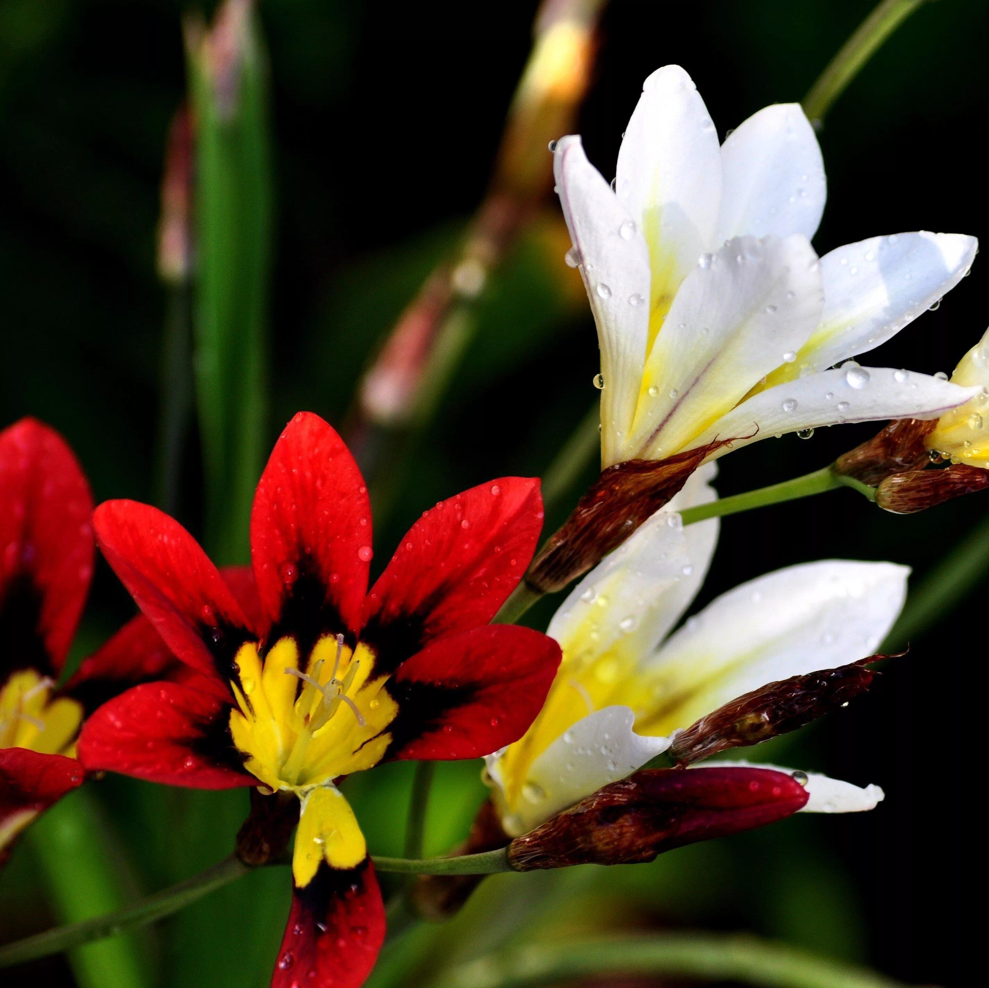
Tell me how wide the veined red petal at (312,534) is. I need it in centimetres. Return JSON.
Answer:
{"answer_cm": 1.1}
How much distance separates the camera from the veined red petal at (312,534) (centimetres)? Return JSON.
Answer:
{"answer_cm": 15.3}
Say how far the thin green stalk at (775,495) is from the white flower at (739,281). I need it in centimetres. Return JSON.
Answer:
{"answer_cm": 2.0}
